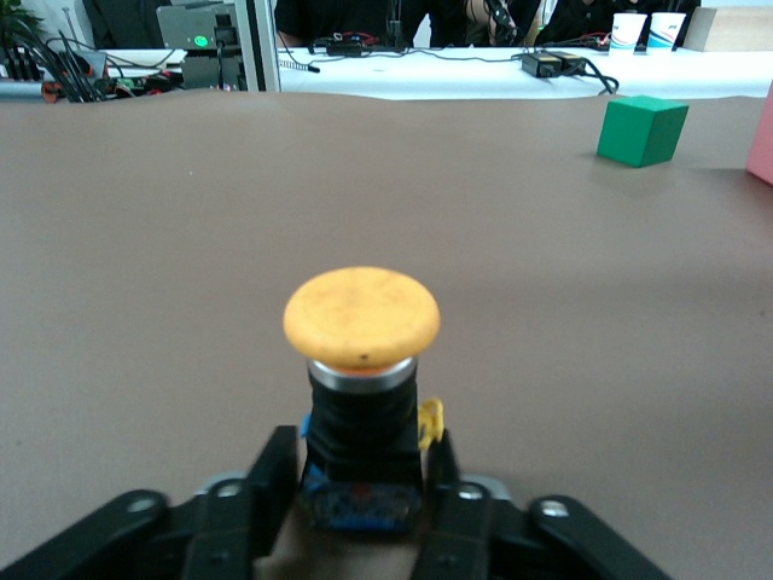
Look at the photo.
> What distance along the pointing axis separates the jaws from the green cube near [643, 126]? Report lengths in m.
~0.258 metres
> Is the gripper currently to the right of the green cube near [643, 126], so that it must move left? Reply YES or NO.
NO
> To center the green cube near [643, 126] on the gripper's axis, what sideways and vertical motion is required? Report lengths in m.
0.230 metres to the right, 0.187 metres up
